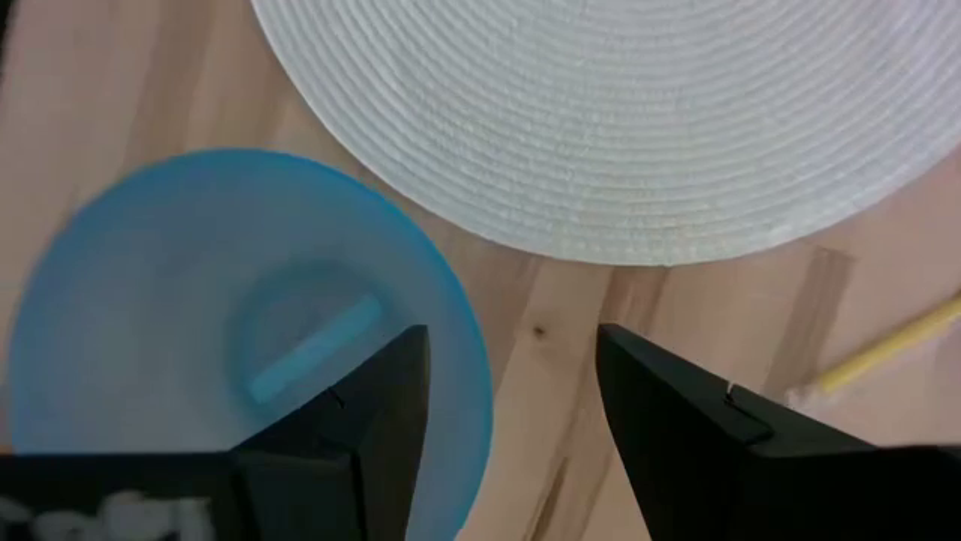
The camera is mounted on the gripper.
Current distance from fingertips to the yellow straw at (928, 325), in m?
It's 0.215 m.

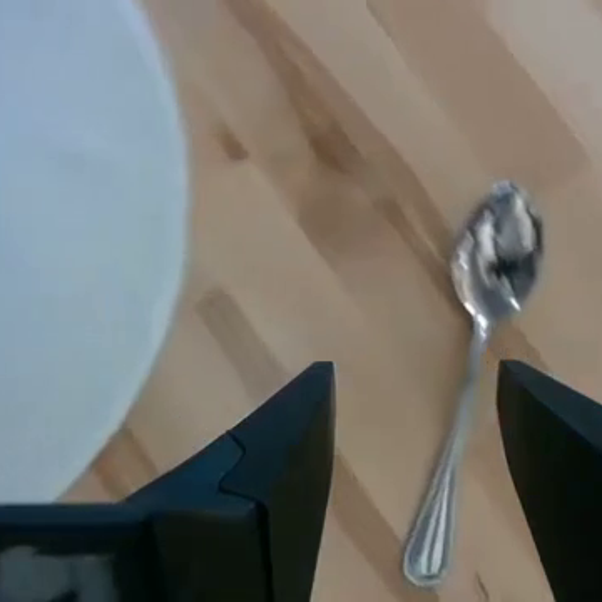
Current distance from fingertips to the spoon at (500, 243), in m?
It's 0.156 m.

